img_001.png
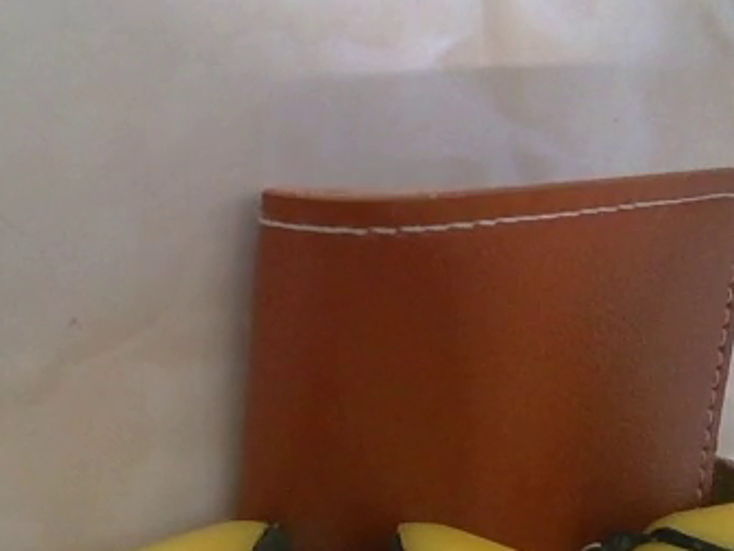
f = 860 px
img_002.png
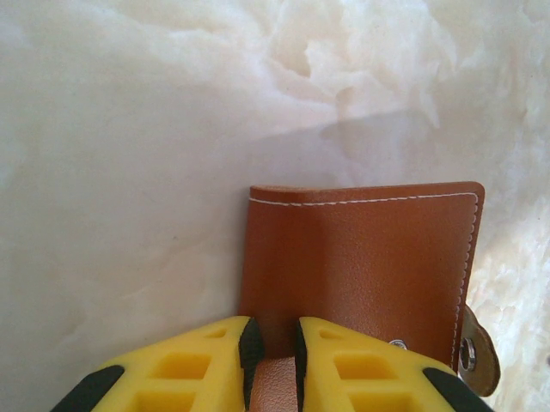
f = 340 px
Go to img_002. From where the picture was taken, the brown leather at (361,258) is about 0.10 m away.
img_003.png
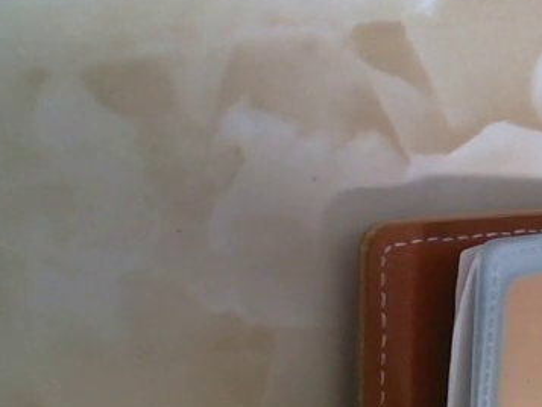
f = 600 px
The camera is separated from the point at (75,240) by 0.07 m.
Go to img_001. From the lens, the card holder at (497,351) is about 0.10 m away.
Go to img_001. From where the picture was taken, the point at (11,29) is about 0.07 m away.
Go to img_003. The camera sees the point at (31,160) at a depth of 0.07 m.
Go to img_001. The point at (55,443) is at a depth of 0.08 m.
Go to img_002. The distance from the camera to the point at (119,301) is 0.08 m.
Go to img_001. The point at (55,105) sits 0.08 m from the camera.
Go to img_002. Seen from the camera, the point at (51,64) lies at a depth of 0.06 m.
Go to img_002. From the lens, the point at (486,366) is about 0.12 m away.
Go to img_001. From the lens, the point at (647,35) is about 0.13 m away.
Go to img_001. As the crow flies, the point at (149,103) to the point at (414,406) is 0.04 m.
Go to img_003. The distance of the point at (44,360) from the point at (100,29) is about 0.04 m.
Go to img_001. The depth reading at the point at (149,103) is 0.08 m.
